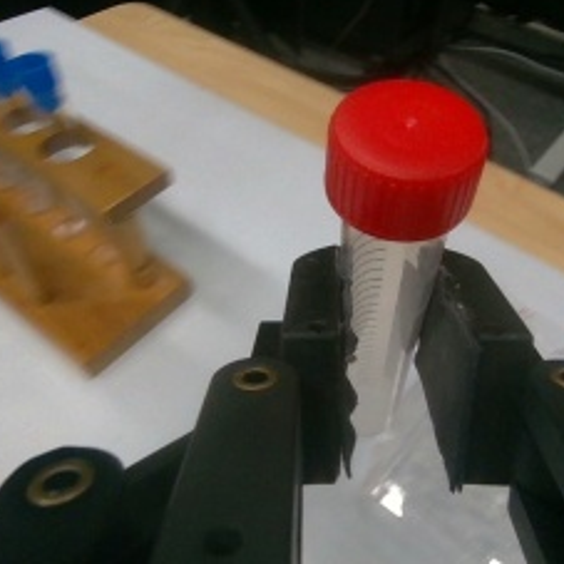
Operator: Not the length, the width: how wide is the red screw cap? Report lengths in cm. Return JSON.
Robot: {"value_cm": 1.6}
